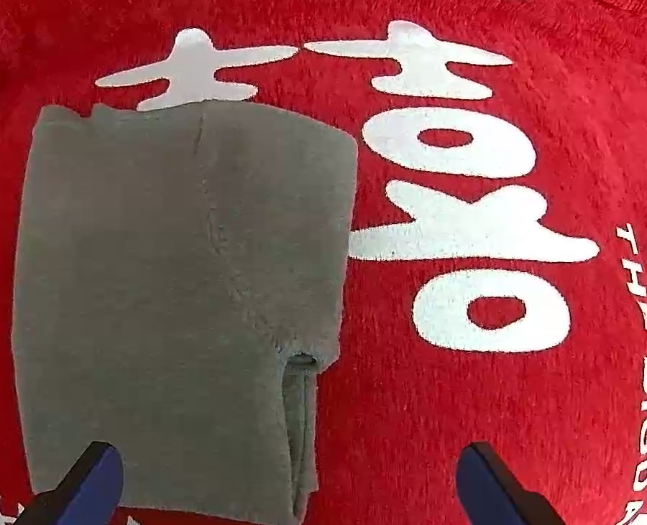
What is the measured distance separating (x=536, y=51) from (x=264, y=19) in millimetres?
278

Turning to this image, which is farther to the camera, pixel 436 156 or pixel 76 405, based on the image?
pixel 436 156

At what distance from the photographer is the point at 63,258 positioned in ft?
0.879

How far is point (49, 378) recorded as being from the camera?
24.5 cm

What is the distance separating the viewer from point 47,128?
292 millimetres

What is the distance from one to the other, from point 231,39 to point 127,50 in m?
0.102

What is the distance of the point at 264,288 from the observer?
0.258 meters

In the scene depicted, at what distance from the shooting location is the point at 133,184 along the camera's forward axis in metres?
0.285

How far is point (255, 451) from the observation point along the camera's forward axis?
0.766 feet

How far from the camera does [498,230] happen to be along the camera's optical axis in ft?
1.052

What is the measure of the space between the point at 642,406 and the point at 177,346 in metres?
0.385

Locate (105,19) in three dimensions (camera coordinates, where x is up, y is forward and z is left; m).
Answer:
(0.231, 0.327, 0.192)

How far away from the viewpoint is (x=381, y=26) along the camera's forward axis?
379 mm

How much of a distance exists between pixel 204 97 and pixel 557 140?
314 millimetres

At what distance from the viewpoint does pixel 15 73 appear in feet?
1.123

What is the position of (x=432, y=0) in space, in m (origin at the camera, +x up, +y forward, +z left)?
(0.259, 0.372, -0.110)

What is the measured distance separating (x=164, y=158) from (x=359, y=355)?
7.48 inches

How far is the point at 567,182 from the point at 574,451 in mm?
227

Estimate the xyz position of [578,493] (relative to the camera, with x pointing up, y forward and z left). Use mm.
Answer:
(-184, 289, -218)

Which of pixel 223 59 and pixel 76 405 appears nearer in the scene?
pixel 76 405

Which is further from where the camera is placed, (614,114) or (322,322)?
(614,114)
